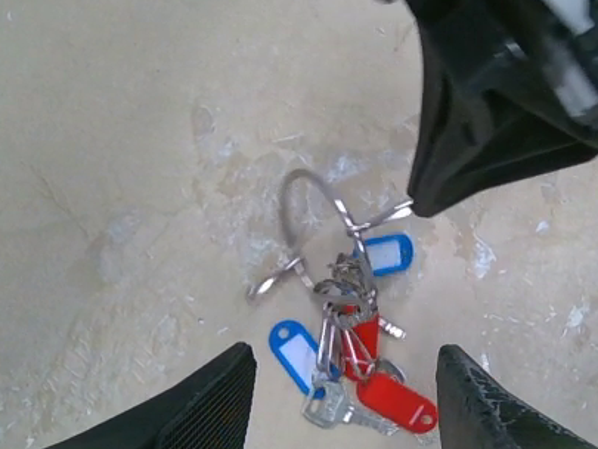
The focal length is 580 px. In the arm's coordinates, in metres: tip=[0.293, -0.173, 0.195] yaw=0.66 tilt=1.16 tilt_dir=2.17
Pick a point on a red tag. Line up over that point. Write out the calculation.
Red tag: at (381, 392)
Where the gripper would land: (318, 410)
Error right in the image ≈ 0.034 m
Error up in the image ≈ 0.010 m
Image right, in the arm's axes = (cos(yaw), sin(yaw)) = (cos(0.66), sin(0.66)) = (0.790, 0.613)
Image up, in the arm's axes = (-sin(yaw), cos(yaw)) = (-0.613, 0.790)
Move = error right * image right + error up * image up = 0.034 * (0.790, 0.613) + 0.010 * (-0.613, 0.790) = (0.021, 0.029) m
New position = tip + move = (0.293, -0.173) + (0.021, 0.029) = (0.314, -0.144) m
Distance to move = sqrt(0.021^2 + 0.029^2) = 0.036 m
Already lined up (within 0.02 m)? 0.036 >= 0.02, so no
